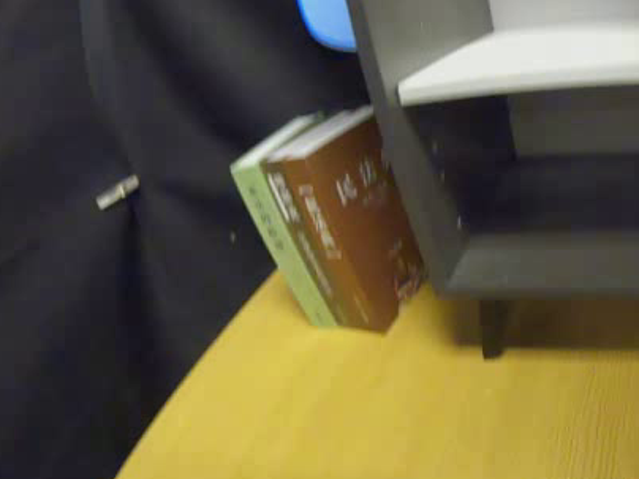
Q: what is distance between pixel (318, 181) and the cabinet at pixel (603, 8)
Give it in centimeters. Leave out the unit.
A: 38.9
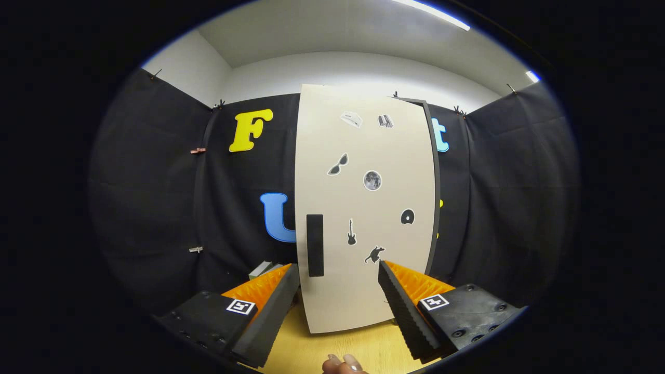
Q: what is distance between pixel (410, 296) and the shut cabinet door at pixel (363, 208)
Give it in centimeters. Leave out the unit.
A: 27.0
